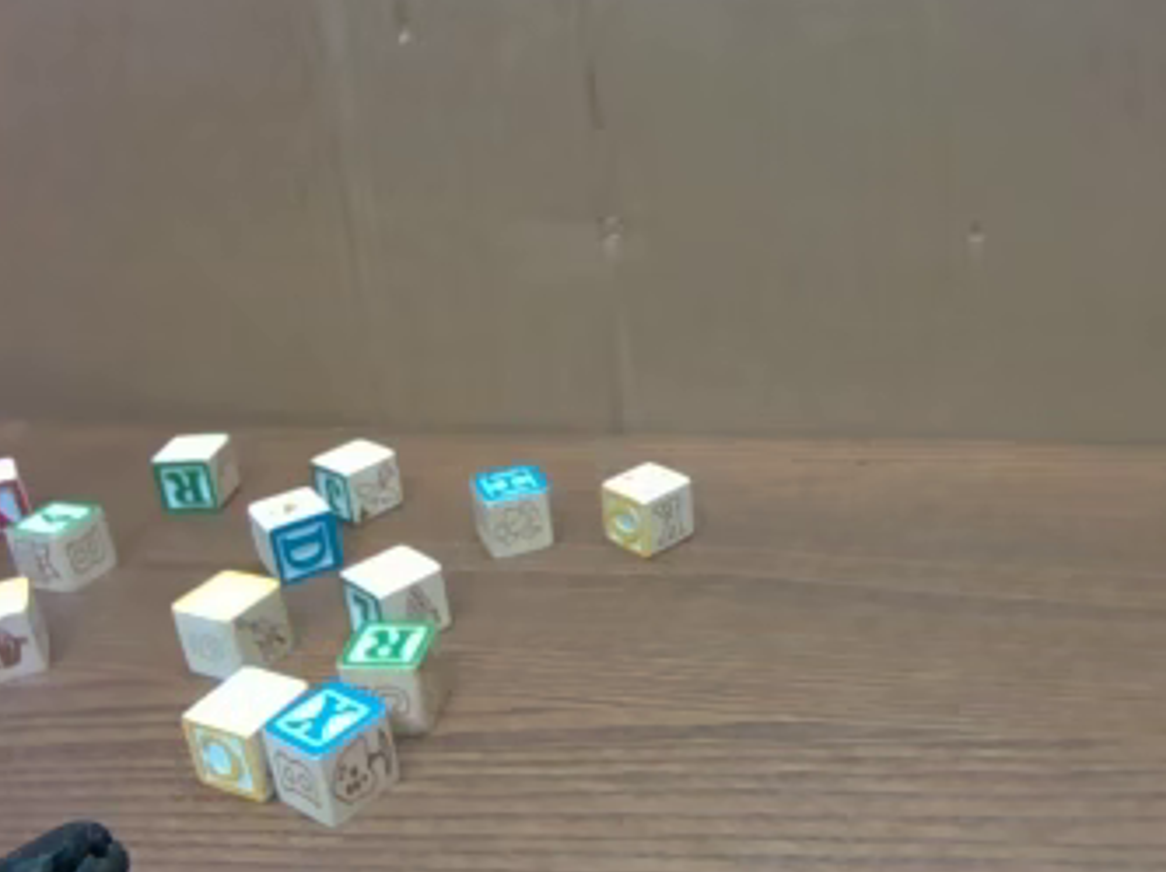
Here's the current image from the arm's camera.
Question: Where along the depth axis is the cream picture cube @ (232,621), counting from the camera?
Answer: roughly 43.4 cm

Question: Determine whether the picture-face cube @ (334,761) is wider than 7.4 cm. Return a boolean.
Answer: false

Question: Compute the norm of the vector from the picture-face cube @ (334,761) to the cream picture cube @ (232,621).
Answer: roughly 10.3 cm

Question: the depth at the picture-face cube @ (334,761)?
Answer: roughly 36.1 cm

